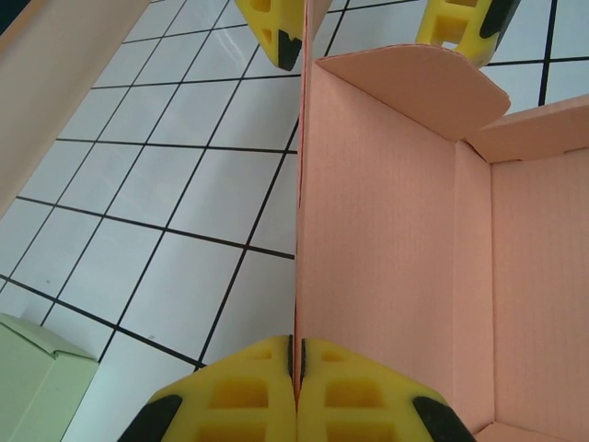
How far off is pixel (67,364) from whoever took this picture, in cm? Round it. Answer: Around 29 centimetres.
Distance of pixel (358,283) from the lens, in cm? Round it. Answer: Around 13 centimetres.
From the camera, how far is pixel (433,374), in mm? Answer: Around 152 millimetres.
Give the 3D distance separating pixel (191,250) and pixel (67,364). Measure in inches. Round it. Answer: Around 5 inches.
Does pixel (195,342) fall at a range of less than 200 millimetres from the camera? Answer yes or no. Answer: No.
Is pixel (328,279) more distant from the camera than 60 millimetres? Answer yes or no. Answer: Yes.
